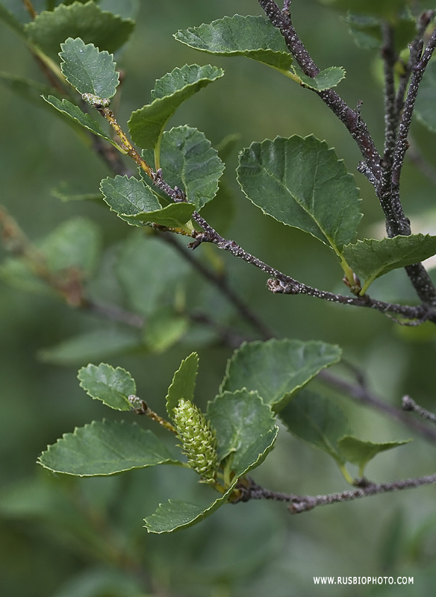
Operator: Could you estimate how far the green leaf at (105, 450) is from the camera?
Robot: 0.157 m.
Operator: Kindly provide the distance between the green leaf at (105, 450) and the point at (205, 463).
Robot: 0.017 m.
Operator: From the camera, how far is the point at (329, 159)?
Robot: 0.153 m.
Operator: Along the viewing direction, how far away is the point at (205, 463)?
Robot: 0.152 m.
